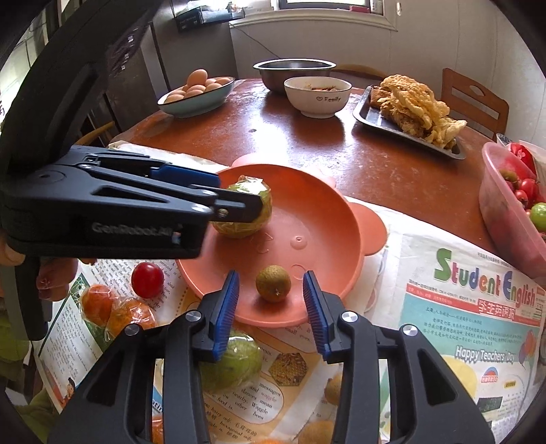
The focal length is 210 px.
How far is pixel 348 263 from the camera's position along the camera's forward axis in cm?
13.2

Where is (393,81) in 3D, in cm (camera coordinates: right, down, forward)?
(21.8, -25.5, 25.6)

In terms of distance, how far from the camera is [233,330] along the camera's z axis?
105mm

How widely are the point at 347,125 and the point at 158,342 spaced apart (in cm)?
35.2

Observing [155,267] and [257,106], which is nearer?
[155,267]

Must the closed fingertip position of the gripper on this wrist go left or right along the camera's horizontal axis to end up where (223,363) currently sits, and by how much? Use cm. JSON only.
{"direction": "left", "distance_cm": 2.5}

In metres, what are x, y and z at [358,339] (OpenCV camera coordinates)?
(0.032, 0.041, 0.062)

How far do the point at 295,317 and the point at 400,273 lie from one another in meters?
0.09

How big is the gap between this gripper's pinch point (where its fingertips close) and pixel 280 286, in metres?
0.006

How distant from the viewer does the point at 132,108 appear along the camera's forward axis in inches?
28.55

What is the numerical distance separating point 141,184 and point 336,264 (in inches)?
5.06

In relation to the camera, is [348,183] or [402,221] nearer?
[402,221]

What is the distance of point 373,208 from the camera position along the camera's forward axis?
0.603 ft

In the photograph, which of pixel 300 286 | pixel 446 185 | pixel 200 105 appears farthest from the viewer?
pixel 200 105

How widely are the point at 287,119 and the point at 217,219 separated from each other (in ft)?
0.90

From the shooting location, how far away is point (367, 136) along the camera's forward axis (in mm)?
271

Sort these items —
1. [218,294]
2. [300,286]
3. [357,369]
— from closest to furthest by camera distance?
[357,369]
[218,294]
[300,286]

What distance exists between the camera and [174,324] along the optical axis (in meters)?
0.07

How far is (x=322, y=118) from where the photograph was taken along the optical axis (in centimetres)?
30.9

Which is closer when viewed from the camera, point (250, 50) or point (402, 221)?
point (402, 221)

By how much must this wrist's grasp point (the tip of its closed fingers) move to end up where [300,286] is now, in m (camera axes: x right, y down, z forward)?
(0.020, 0.006, 0.013)

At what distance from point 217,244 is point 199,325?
103 mm

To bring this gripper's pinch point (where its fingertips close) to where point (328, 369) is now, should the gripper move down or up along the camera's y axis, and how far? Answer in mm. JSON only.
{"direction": "down", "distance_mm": 56}

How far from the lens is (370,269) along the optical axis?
0.15m

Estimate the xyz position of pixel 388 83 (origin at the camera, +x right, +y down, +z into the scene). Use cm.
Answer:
(20.7, -24.7, 25.9)

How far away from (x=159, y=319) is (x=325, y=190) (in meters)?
0.17

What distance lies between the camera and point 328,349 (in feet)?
0.21
